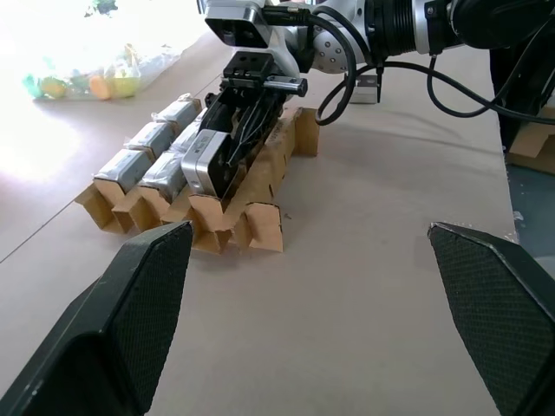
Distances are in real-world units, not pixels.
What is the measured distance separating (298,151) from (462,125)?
17.8cm

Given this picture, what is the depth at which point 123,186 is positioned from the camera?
0.893 ft

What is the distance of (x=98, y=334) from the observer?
57 millimetres

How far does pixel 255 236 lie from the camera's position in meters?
0.257

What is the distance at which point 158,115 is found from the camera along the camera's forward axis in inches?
13.09

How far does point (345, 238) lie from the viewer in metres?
0.257

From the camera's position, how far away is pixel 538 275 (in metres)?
0.066

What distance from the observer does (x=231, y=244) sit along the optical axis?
0.260 m

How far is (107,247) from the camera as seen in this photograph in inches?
10.37

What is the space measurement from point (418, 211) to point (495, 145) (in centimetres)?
13.3

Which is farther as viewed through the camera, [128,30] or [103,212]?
[128,30]

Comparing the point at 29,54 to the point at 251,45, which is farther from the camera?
the point at 29,54

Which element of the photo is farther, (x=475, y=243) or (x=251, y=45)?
(x=251, y=45)

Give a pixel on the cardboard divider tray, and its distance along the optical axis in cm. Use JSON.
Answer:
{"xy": [261, 227], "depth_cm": 24.9}

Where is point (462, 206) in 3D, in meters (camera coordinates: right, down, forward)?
(0.148, -0.004, 0.272)

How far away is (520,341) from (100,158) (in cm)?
38.2

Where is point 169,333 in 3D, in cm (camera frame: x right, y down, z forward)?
(-2.6, 2.9, 8.2)

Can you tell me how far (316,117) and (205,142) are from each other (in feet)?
0.404
